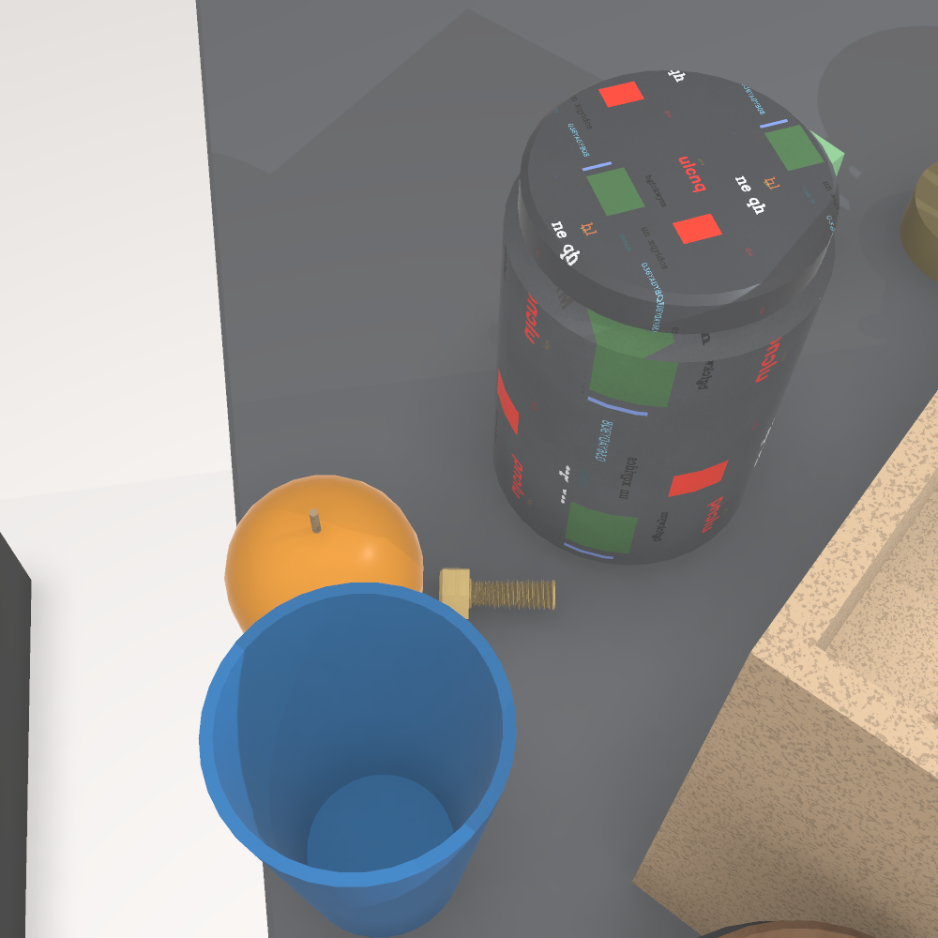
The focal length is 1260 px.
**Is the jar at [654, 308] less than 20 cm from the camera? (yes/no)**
No.

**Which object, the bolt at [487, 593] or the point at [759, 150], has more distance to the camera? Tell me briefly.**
the bolt at [487, 593]

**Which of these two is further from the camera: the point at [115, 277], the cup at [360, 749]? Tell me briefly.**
Probably the point at [115, 277].

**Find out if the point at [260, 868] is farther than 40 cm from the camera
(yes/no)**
Yes.

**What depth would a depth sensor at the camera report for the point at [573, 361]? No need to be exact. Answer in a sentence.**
It's 33 cm away.

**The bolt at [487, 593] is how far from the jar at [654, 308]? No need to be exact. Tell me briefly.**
About 13 cm, straight-line.

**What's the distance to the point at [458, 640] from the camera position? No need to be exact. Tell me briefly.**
Looks like 29 cm.

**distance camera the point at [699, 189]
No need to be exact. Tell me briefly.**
Maybe 32 cm.

